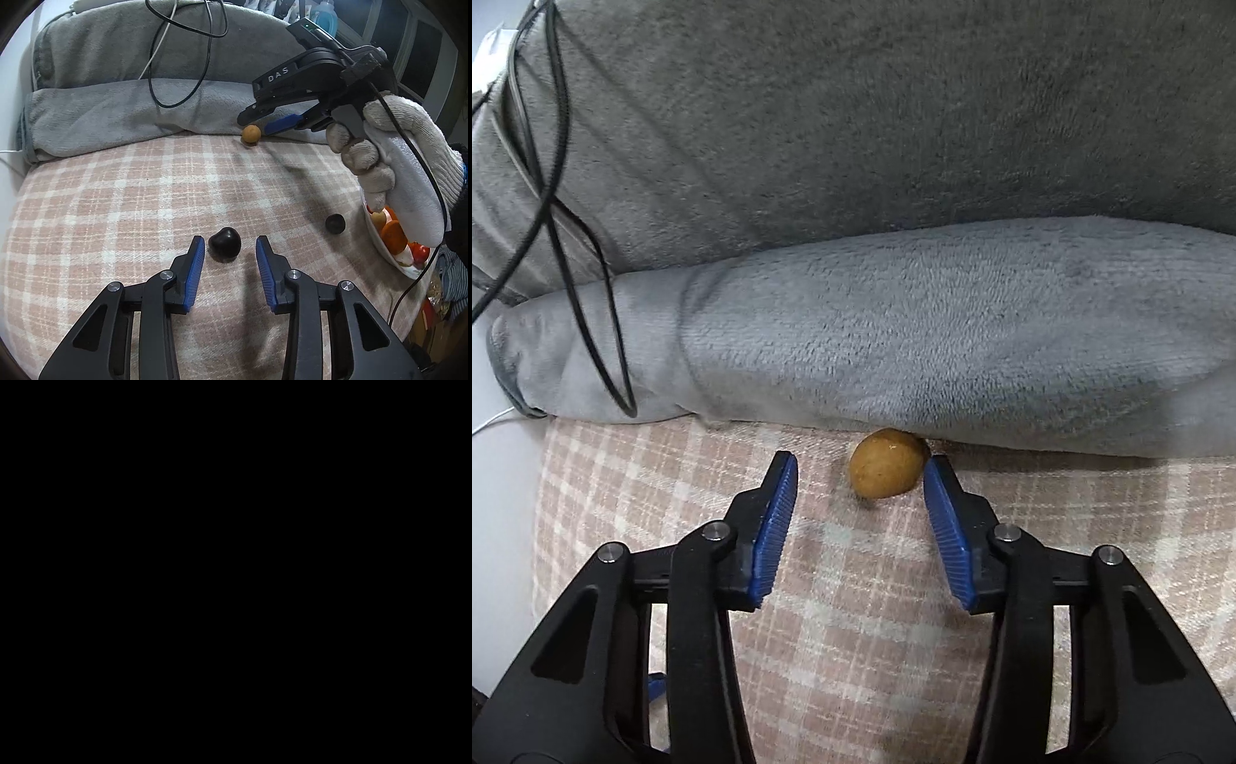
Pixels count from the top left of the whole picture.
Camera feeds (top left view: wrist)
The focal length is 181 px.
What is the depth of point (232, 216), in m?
0.164
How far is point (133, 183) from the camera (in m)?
0.161
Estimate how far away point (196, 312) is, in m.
0.102
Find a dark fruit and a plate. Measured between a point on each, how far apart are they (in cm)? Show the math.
Dark fruit: at (224, 245), depth: about 12.7 cm
Plate: at (380, 243), depth: about 13.6 cm
Gap across the image: about 16.3 cm
Depth gap = 13.6 - 12.7 = 0.9 cm
Straight-line distance = sqrt(gap across the image^2 + depth gap^2) = sqrt(16.3^2 + 0.9^2) = 16.3 cm
